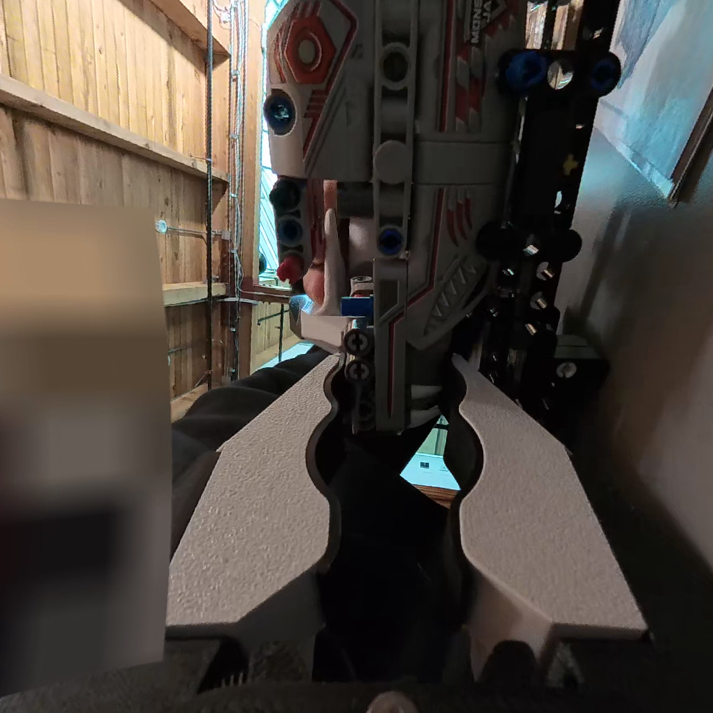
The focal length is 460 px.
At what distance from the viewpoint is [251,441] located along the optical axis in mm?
97

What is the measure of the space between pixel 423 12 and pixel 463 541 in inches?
3.66

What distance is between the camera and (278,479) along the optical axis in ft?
0.28

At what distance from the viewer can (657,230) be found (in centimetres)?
10.8

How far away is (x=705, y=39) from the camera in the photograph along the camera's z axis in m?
0.10

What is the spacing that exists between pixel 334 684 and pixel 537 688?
0.02 metres

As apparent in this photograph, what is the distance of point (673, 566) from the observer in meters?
0.06

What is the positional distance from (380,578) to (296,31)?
270mm

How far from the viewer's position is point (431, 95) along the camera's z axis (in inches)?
3.69

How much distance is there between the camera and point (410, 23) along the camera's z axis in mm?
89

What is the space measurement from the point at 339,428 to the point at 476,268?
0.162 ft

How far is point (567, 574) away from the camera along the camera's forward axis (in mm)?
64

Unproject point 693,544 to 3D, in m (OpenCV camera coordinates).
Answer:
(0.059, 0.033, 0.073)

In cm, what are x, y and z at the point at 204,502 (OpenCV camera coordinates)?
(-2.6, 2.7, 8.2)

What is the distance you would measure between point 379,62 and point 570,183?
0.157ft

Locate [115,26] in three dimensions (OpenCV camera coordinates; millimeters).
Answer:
(-1858, -2524, 4087)

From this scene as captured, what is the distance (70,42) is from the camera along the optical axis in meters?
3.65
